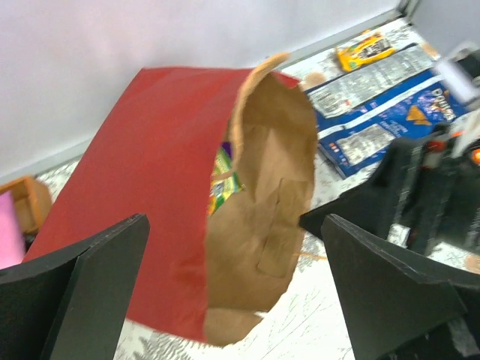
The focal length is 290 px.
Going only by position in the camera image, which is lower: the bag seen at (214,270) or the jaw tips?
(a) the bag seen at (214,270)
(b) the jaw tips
a
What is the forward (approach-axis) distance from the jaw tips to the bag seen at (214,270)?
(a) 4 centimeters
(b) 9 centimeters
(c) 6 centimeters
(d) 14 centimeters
b
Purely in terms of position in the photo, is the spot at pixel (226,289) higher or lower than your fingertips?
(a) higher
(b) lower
b
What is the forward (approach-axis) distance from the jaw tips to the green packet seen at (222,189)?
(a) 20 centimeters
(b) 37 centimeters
a
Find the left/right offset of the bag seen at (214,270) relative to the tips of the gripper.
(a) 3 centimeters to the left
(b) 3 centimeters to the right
a
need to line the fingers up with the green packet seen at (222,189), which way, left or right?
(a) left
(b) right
a
